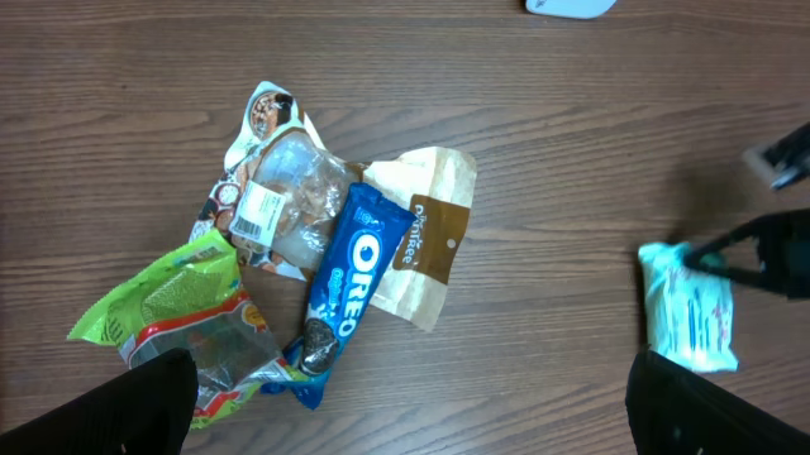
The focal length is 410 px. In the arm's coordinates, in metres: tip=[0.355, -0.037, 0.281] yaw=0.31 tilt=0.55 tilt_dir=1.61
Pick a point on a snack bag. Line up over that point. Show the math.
Snack bag: pixel (687, 296)
Where the gripper would land: (357, 292)
Error right in the picture ≈ 0.313 m
Error up in the picture ≈ -0.008 m
Picture right, in the arm's axes = (cos(yaw), sin(yaw)) = (cos(0.31), sin(0.31)) = (0.952, 0.305)
Picture up, in the arm's axes = (-sin(yaw), cos(yaw)) = (-0.305, 0.952)
Move = error right × picture right + error up × picture up = 0.313 × (0.952, 0.305) + (-0.008) × (-0.305, 0.952) = (0.300, 0.088) m
Goal = tip + move = (0.355, -0.037) + (0.300, 0.088) = (0.655, 0.051) m
Length of the move = √(0.300² + 0.088²) = 0.313 m
Lined up before moving (within 0.02 m)? 0.313 ≥ 0.02, so no
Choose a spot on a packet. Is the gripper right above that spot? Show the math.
Packet: pixel (425, 181)
Where the gripper would land: (357, 292)
Error right in the picture ≈ 0.055 m
Error up in the picture ≈ 0.090 m
Picture right, in the arm's axes = (cos(yaw), sin(yaw)) = (cos(0.31), sin(0.31)) = (0.952, 0.305)
Picture up, in the arm's axes = (-sin(yaw), cos(yaw)) = (-0.305, 0.952)
Move = error right × picture right + error up × picture up = 0.055 × (0.952, 0.305) + 0.090 × (-0.305, 0.952) = (0.025, 0.102) m
Goal = tip + move = (0.355, -0.037) + (0.025, 0.102) = (0.380, 0.065) m
Length of the move = √(0.025² + 0.102²) = 0.105 m
Lined up (within 0.02 m)? 0.105 ≥ 0.02, so no
